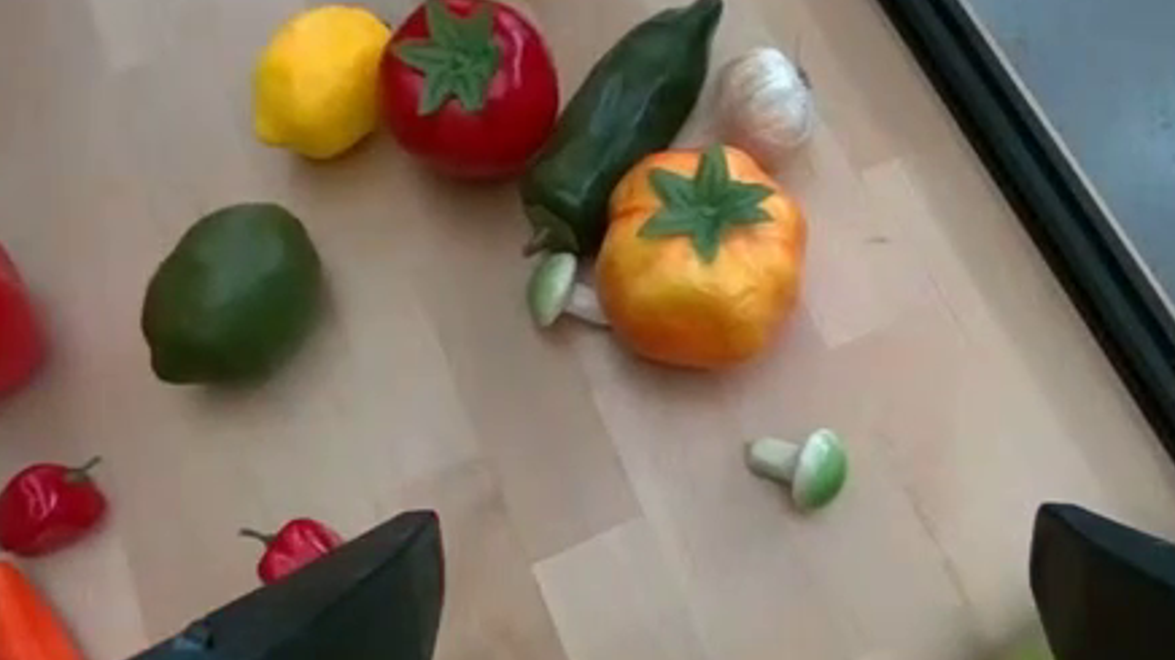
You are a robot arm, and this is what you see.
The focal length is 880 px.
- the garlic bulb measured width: 3.7 centimetres.
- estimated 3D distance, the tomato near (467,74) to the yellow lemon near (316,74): 6.7 centimetres.
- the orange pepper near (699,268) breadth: 6.9 centimetres.
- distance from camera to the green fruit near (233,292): 32.1 centimetres.
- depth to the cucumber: 35.3 centimetres.
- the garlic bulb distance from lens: 34.6 centimetres.
